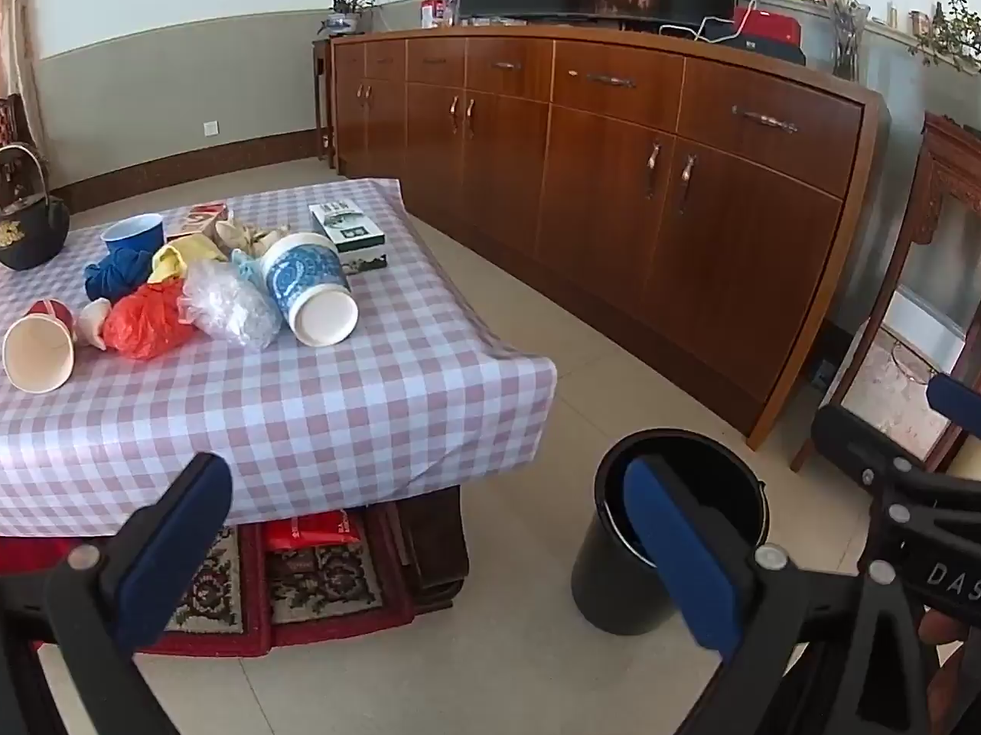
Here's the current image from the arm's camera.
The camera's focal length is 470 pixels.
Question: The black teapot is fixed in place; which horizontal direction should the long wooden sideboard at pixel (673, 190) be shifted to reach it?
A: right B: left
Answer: B

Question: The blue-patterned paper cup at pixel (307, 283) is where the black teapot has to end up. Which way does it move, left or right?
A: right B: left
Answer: A

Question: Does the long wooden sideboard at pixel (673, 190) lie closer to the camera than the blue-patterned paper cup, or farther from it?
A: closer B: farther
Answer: B

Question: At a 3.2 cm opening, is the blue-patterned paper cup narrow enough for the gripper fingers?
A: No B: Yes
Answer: A

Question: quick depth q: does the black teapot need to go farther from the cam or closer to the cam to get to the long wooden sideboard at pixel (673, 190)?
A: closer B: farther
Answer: B

